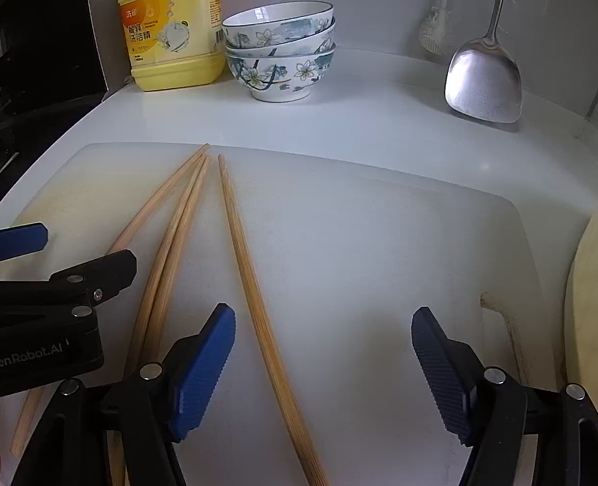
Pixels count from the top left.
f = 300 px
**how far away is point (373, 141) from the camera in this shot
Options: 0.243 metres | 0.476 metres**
0.243 metres

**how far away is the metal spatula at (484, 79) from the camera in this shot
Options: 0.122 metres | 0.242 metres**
0.242 metres

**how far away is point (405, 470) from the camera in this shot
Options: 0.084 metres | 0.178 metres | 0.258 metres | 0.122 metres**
0.084 metres

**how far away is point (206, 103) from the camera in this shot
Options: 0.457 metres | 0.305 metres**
0.305 metres

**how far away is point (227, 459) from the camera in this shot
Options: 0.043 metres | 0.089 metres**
0.089 metres

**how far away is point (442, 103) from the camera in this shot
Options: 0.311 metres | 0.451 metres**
0.311 metres

